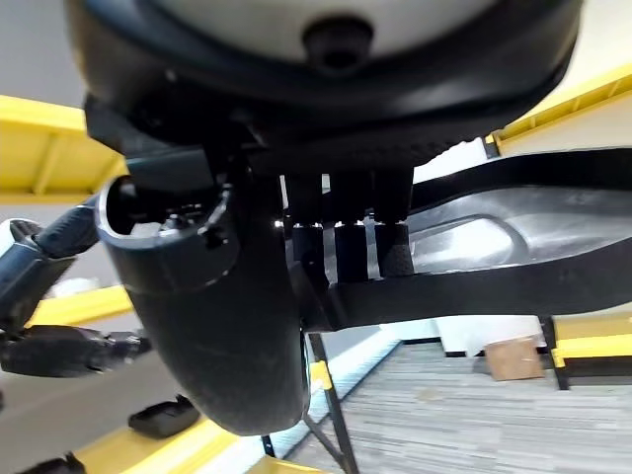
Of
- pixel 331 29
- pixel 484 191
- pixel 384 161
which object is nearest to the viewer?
pixel 331 29

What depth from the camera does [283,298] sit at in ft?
0.251

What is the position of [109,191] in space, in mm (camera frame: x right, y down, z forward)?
(-44, -11, 63)

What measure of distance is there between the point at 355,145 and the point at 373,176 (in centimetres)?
4.4

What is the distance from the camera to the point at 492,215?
166mm

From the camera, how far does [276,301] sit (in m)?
0.075

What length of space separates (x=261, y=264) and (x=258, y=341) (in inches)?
0.82

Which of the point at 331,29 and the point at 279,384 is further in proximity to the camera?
the point at 279,384

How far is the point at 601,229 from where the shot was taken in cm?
13.1

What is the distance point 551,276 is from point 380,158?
0.071 m

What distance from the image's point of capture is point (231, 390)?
3.23 inches

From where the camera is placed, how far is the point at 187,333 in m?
0.068

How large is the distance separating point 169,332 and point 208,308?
12 millimetres

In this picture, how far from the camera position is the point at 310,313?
10.8 centimetres

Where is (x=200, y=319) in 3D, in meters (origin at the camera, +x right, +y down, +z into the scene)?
(-0.026, 0.017, 0.067)

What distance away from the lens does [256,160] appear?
0.065 meters

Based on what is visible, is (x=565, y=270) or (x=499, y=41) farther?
(x=565, y=270)

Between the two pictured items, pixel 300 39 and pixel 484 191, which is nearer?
pixel 300 39

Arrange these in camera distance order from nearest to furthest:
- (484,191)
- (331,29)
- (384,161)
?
1. (331,29)
2. (384,161)
3. (484,191)

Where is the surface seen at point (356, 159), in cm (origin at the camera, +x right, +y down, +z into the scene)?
(1.0, -2.0, 7.2)

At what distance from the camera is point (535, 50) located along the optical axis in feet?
0.153

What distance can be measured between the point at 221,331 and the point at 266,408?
36mm

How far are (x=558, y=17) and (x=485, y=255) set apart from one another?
0.117m
